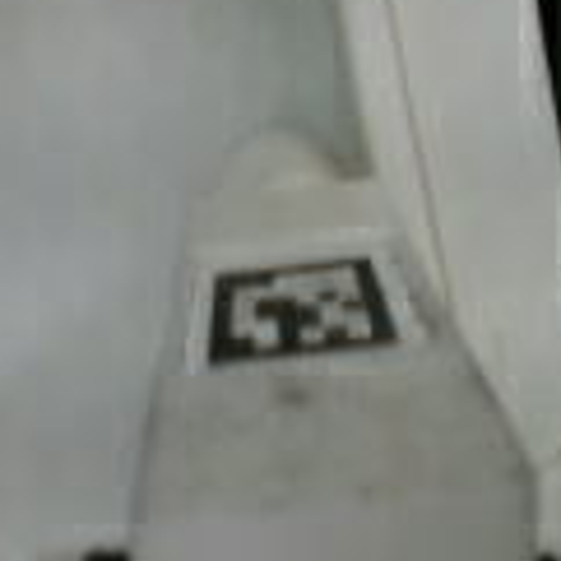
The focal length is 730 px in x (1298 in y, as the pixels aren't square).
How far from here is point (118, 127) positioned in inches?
5.63

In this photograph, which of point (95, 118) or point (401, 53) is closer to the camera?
point (401, 53)

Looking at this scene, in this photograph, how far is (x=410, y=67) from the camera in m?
0.12

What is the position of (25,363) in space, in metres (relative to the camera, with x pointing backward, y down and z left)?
(-0.150, 0.010, 0.052)

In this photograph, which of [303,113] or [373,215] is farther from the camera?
[303,113]

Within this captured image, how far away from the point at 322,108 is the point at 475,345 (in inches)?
1.58

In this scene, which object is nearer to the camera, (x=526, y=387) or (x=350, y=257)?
(x=350, y=257)

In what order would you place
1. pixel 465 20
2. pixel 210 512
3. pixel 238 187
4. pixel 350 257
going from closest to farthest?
pixel 210 512, pixel 350 257, pixel 465 20, pixel 238 187

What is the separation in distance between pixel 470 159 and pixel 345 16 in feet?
0.08

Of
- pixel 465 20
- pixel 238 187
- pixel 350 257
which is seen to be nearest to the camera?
pixel 350 257

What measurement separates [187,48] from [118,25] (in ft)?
0.04

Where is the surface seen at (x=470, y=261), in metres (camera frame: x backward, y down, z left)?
(-0.120, -0.002, -0.031)

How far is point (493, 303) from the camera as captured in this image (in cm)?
12.1

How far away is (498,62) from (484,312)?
2.3 centimetres

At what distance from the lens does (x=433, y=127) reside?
0.12 metres

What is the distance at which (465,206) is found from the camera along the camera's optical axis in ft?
0.39

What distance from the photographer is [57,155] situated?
0.14m

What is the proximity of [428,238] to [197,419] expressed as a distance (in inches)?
2.45

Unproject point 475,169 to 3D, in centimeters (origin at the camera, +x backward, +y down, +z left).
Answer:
(-11.8, -1.0, -3.1)

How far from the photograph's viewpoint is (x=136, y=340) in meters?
0.15

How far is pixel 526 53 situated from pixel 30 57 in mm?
91

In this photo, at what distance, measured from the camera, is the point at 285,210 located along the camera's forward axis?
10.9 centimetres

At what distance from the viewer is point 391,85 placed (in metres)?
0.12
